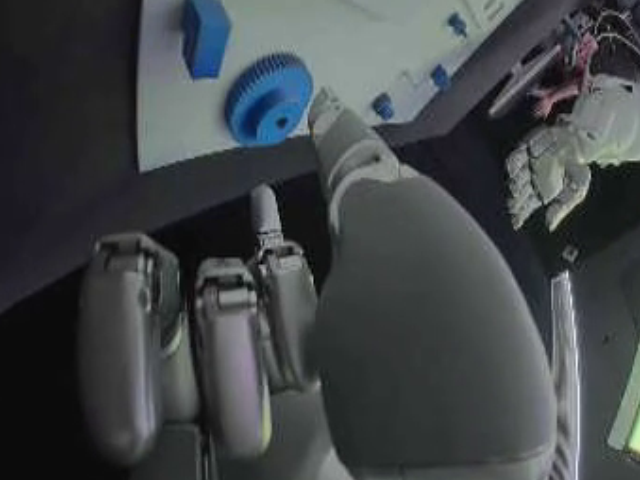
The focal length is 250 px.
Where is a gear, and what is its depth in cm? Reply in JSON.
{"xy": [270, 95], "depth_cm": 13.9}
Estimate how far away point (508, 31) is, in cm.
30.8
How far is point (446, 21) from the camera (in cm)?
20.4
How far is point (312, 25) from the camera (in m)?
0.130
